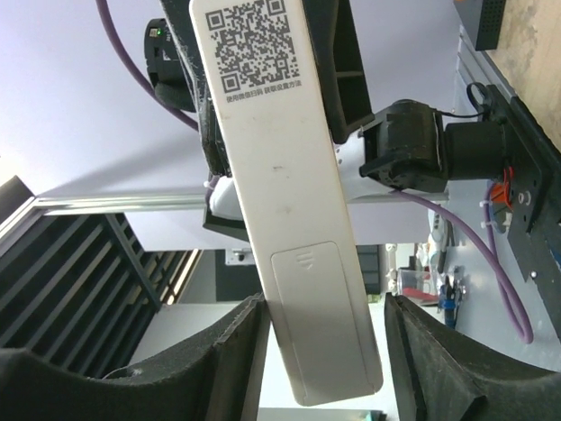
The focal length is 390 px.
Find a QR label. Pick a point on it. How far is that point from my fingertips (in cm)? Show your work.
Where the fingertips would meet: pixel (327, 288), depth ~ 14.8 cm
QR label: pixel (249, 28), depth ~ 12.1 cm
Ahead = object depth - fingertip depth = 12.1 - 14.8 = -2.7 cm
Right of the fingertips ~ -2.4 cm
Down from the fingertips ~ -8.6 cm
Straight-line distance = sqrt(ahead**2 + right**2 + down**2) = sqrt((-2.7)**2 + (-2.4)**2 + (-8.6)**2) = 9.3 cm
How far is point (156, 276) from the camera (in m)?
3.776
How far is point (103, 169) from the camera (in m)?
0.838
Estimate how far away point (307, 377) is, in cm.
13.5
